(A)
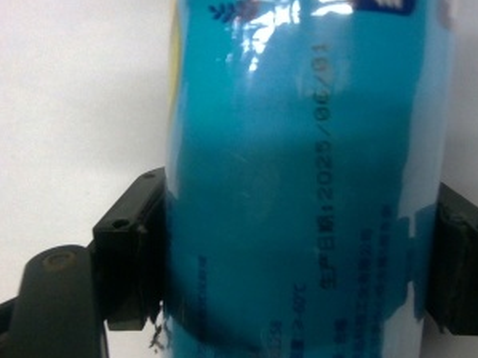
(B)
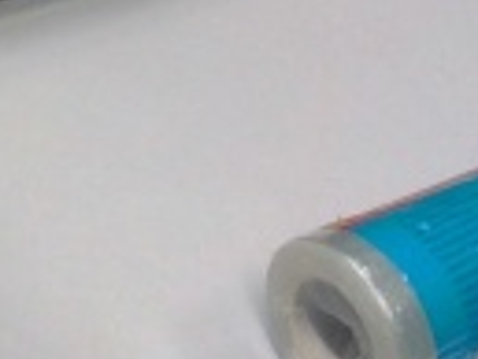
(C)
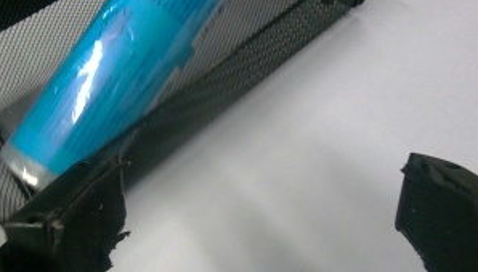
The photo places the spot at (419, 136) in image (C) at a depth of 23.8 cm.
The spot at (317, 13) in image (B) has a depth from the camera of 46.7 cm.
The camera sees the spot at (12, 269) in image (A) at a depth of 15.3 cm.
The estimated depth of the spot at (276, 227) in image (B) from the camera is 32.7 cm.
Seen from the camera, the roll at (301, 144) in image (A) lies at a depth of 5.6 cm.
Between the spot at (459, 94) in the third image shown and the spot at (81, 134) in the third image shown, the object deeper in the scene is the spot at (459, 94) in the third image shown.
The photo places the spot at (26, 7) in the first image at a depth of 13.5 cm.
